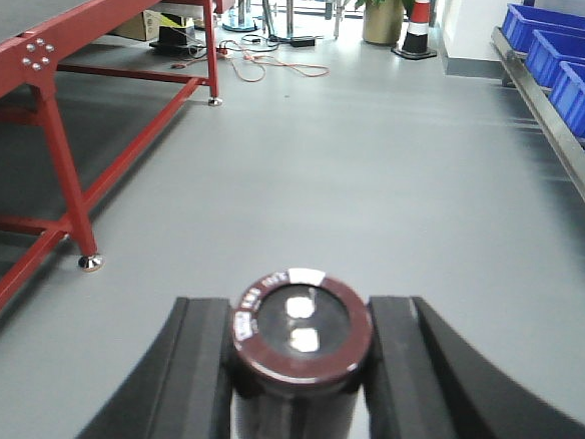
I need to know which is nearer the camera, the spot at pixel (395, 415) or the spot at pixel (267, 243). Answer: the spot at pixel (395, 415)
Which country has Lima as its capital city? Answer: Peru
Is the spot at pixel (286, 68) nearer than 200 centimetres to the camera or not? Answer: no
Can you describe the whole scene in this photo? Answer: The photo looks out over a smooth grey floor in what seems to be a workshop or warehouse. A red metal frame stands on the left, and blue bins sit on the right. Cables and a traffic cone can be seen toward the back.
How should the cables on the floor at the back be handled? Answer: Lift them gently without tugging, since they may be connected to equipment.
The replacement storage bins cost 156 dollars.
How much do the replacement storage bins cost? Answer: They cost 156 dollars.
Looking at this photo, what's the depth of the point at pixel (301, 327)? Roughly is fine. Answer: 10 centimetres
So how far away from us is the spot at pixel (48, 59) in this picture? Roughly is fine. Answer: 129 centimetres
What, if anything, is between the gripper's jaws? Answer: A rounded object with a shiny dark reddish-brown end is between the black jaws.
